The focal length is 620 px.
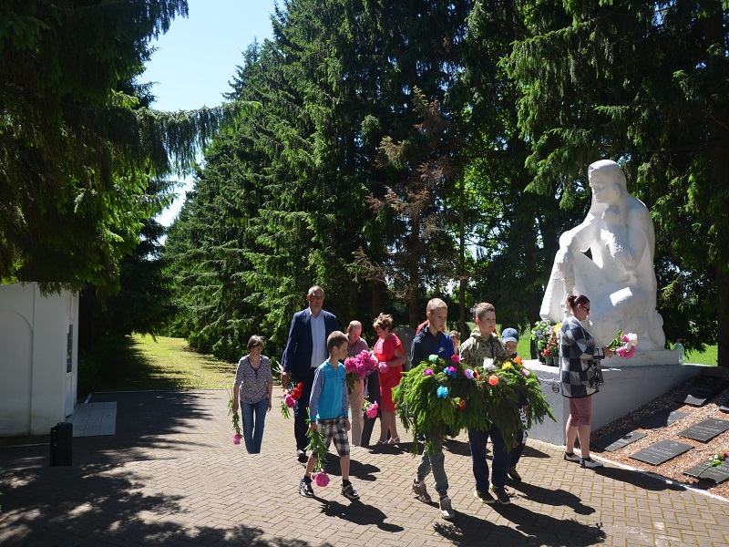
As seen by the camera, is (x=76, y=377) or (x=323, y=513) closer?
(x=323, y=513)

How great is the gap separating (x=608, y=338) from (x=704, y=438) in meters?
1.90

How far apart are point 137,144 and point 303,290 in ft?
44.6

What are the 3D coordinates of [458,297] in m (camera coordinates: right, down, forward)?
(2.79, 0.71, 18.22)

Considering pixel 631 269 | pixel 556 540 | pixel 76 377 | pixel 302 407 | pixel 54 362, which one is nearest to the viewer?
pixel 556 540

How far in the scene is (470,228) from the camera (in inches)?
777

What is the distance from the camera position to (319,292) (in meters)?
7.13

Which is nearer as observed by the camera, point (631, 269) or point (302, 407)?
point (302, 407)

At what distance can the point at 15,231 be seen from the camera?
300 inches

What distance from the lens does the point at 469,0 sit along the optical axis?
18047 mm

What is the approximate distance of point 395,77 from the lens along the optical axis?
17.8 meters

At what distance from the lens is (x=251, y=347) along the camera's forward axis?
25.7 feet

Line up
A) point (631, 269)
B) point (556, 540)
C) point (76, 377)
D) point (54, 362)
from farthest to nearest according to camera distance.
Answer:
point (76, 377) > point (54, 362) > point (631, 269) > point (556, 540)

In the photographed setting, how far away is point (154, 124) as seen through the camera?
6.48 meters

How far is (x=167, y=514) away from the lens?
5.36 m

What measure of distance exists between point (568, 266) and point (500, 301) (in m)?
7.05

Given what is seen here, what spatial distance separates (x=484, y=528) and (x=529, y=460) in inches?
96.2

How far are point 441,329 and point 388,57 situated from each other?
14004 mm

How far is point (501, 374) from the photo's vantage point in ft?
17.5

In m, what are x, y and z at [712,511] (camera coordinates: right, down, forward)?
(3.08, 2.11, 5.45)

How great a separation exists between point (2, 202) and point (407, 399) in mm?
4912

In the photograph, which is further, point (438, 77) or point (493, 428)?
point (438, 77)

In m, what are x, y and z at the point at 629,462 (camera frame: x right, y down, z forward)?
(3.06, 2.19, 7.12)
